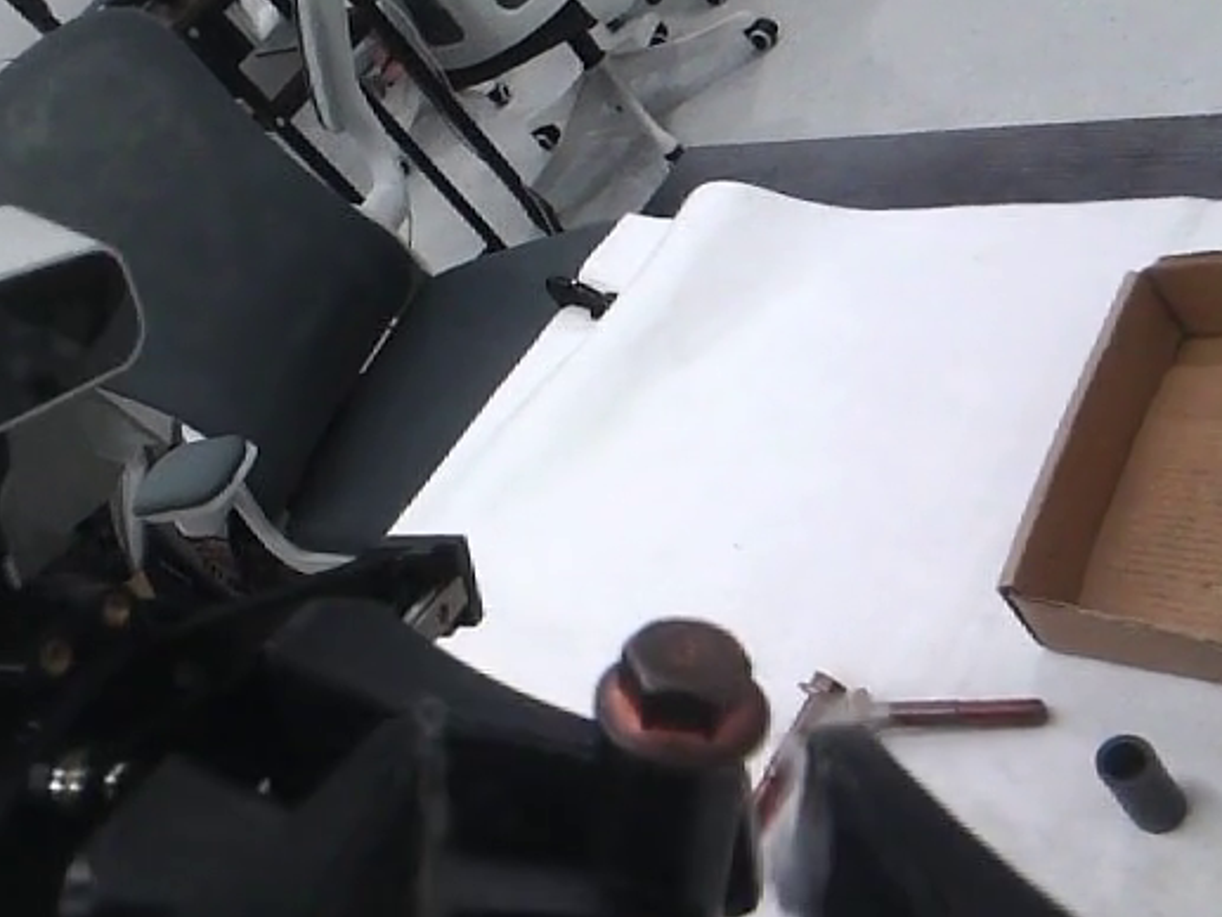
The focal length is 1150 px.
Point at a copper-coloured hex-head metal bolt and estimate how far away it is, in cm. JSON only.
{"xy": [684, 703], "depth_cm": 12.0}
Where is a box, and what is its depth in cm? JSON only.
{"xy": [1199, 542], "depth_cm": 41.0}
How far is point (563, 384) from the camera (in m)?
0.708
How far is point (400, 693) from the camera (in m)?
0.162
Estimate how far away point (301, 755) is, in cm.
16.8
